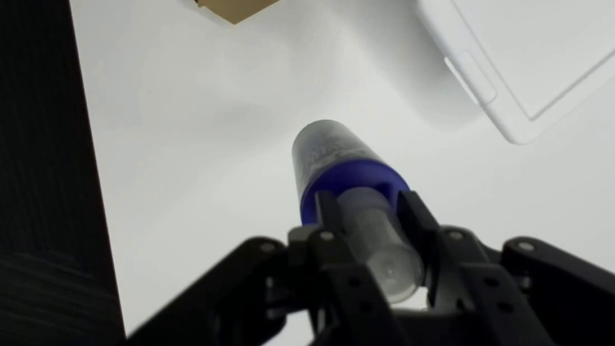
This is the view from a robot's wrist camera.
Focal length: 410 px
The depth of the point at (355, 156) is 18.0 centimetres.
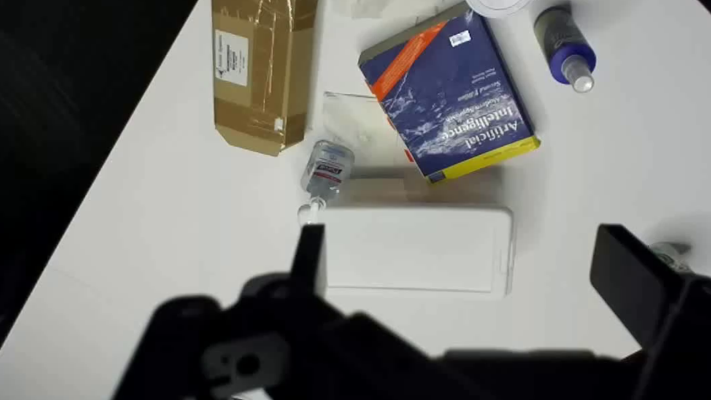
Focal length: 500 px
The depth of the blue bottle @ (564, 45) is 54.4 centimetres.
